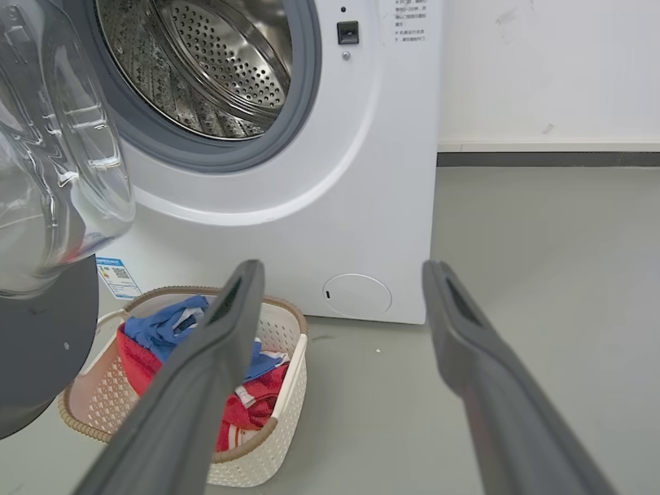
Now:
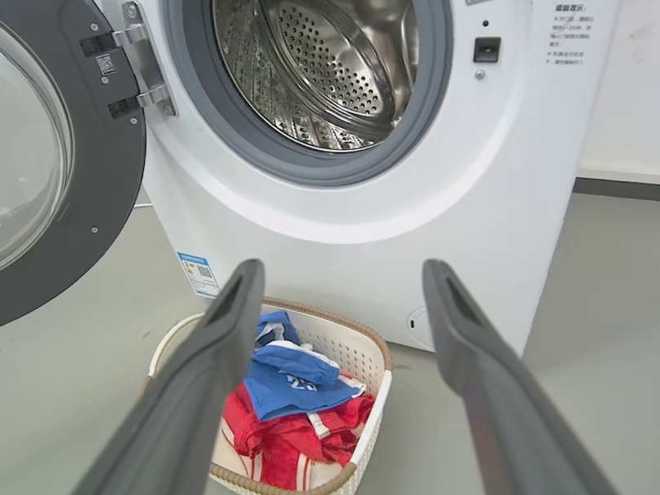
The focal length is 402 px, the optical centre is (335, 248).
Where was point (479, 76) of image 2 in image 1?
[345, 57]
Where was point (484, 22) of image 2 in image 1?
[342, 8]
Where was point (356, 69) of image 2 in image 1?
[256, 64]
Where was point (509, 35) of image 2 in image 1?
[364, 19]
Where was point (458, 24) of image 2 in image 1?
[321, 11]
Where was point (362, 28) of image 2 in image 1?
[255, 24]
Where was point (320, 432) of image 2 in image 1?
[246, 401]
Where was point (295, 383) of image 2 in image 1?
hidden
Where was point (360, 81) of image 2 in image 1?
[261, 74]
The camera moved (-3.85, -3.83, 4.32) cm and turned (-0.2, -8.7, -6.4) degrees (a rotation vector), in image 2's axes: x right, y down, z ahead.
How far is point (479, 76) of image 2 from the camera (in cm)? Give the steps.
Same point in image 1: (345, 57)
Lens distortion: small
Without the rotation = (345, 57) rotated by (0.2, 8.7, 6.4) degrees = (429, 57)
Parallax in x = 429 - 479 = -50 px
Pixels from centre = 429 - 335 = 94 px
Depth = (focal length × move right - pixels from centre × move ahead) / parallax = (402 × (-3.85) - 94 × 4.32) / (-50) = (-1547.7 - 406.08) / (-50) = -1953.78 / (-50) = 39.1 cm
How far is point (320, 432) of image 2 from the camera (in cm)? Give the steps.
Same point in image 1: (246, 401)
Lens distortion: small
Without the rotation = (246, 401) rotated by (0.2, 8.7, 6.4) degrees = (293, 388)
Parallax in y = 388 - 432 = -44 px
Pixels from centre = 388 - 248 = 140 px
Depth = (focal length × move down - pixels from centre × move ahead) / parallax = (402 × (-3.83) - 140 × 4.32) / (-44) = (-1539.66 - 604.8) / (-44) = -2144.46 / (-44) = 48.7 cm
